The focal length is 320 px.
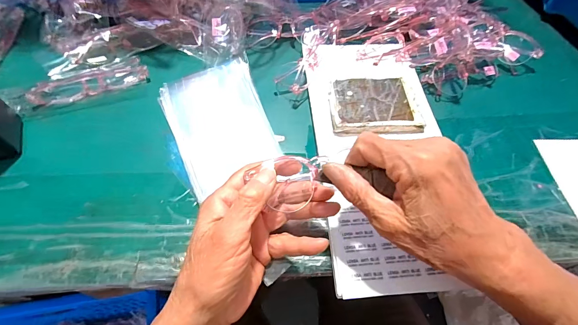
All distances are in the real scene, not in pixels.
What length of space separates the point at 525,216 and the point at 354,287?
0.620ft

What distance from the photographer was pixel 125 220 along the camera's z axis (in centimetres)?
29.5

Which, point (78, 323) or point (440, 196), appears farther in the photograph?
point (78, 323)

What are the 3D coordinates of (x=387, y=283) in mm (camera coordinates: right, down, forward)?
(83, 101, 264)

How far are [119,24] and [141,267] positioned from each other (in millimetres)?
303

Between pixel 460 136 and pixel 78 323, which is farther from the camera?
pixel 78 323

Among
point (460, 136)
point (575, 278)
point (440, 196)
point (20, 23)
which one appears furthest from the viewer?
point (20, 23)

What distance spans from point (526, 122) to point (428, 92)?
0.118 meters

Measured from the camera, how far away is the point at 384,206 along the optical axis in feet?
0.715

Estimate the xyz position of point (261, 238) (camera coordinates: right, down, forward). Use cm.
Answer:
(-2.2, 6.2, 25.9)

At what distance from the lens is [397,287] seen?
0.867 ft

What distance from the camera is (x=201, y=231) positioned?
220mm

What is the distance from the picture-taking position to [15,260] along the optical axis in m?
0.273

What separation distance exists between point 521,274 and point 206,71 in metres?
0.368

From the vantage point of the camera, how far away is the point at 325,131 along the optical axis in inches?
13.56

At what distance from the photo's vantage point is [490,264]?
205 mm

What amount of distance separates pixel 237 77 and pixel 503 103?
0.336 m

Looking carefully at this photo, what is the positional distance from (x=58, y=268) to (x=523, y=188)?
0.450 m

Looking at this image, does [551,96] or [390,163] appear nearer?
[390,163]

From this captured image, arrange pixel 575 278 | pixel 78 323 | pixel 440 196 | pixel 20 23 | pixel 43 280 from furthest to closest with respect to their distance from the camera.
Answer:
pixel 78 323 > pixel 20 23 > pixel 43 280 > pixel 575 278 > pixel 440 196

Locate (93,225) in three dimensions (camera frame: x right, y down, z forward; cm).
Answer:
(-18.0, 5.8, 29.1)

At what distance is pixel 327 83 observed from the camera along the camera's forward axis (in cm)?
37.2

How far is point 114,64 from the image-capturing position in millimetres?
385
